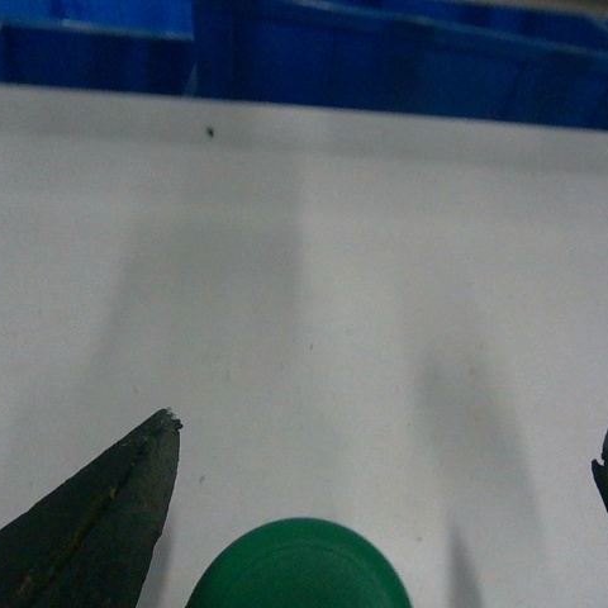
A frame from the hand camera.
**What's the fingertip-to-target distance if the target is the green domed button cap at (298,565), in centimetres? Leave out the unit.**
3.2

